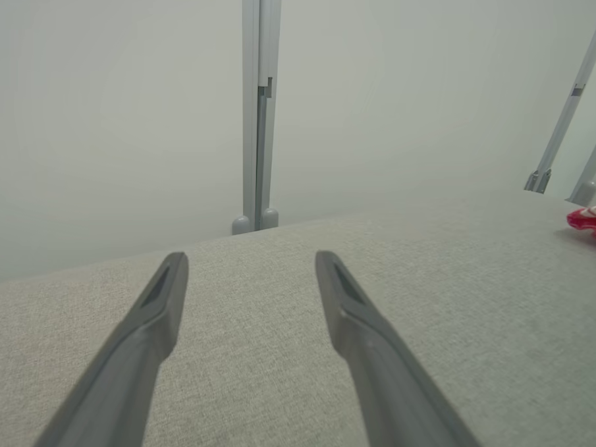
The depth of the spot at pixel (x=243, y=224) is 675 mm.
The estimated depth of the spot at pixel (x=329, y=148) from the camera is 713 mm.
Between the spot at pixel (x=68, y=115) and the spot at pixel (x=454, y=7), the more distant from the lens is the spot at pixel (x=454, y=7).
